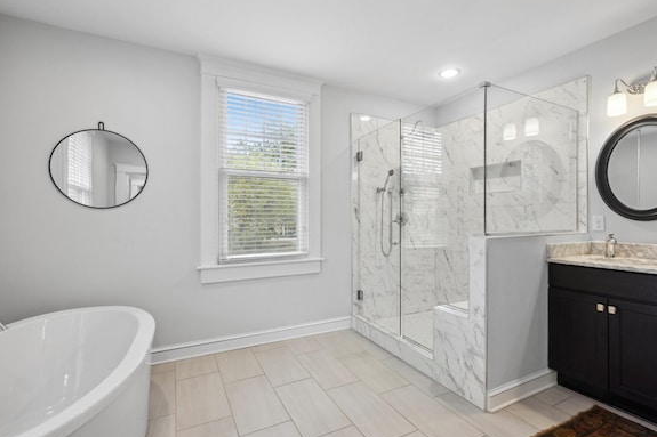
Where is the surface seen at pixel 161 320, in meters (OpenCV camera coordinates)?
(-1.35, 0.83, 2.61)

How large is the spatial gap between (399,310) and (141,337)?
2.00m

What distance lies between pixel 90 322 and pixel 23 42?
1968 millimetres

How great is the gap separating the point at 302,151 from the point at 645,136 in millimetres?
2646

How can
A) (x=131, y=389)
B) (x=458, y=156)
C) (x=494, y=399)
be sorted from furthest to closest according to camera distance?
(x=458, y=156) → (x=494, y=399) → (x=131, y=389)

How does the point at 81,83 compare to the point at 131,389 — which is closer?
the point at 131,389

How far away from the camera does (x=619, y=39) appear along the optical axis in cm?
226

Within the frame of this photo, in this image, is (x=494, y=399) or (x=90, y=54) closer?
(x=494, y=399)

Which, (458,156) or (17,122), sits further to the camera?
(458,156)

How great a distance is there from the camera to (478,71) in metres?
2.92

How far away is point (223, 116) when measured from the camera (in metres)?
2.79

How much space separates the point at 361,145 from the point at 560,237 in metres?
1.93

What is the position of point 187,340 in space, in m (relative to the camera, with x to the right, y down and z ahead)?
(-1.17, 1.03, 2.69)

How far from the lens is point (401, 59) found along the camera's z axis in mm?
2722

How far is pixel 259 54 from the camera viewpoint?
2.65 m

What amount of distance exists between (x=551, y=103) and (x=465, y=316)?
185 cm

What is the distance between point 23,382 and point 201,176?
1673 mm

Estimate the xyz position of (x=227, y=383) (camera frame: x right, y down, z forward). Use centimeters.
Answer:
(-71, 118, 226)

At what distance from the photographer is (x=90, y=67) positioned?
240cm

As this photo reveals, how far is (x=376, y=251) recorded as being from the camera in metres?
3.21

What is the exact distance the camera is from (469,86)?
10.7 ft

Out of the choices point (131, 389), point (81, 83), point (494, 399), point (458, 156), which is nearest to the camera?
point (131, 389)

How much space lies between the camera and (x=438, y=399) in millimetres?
2011
